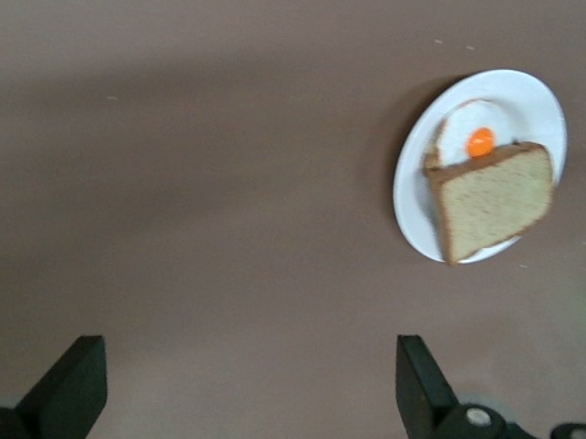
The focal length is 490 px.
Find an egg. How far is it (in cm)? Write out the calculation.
Pixel: (476, 127)
Opposite edges: (461, 105), (478, 157)
Size in the image = sqrt((478 - 461)^2 + (157 - 105)^2) = 55 px
Physical size ≈ 6.0 cm
Depth = focal length * physical size / size in the image = 490 * 6.0 / 55 = 53.5 cm
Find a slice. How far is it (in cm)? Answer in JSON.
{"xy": [492, 195], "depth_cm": 51.3}
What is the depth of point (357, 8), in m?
0.457
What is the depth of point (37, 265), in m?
0.430
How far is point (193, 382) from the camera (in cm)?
52.4
